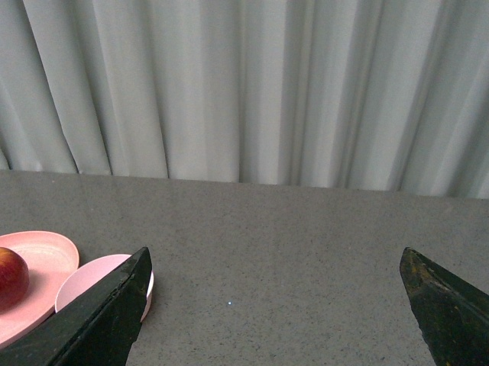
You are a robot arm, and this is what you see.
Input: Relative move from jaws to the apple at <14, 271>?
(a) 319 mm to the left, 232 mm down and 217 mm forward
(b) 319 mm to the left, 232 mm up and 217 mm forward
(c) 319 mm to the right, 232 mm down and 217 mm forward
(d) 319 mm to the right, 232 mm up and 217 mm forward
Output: (a) 319 mm to the left, 232 mm down and 217 mm forward
